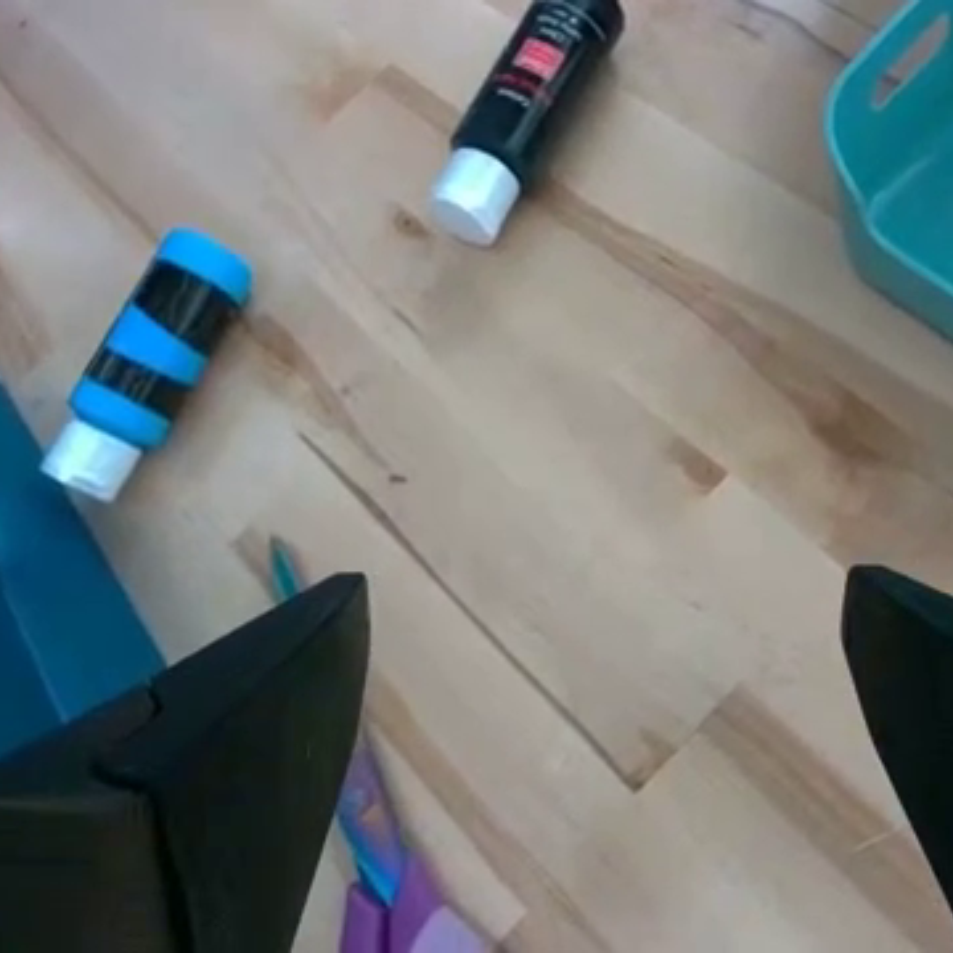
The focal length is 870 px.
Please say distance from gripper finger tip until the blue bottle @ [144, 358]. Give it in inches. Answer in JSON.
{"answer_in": 9.8}
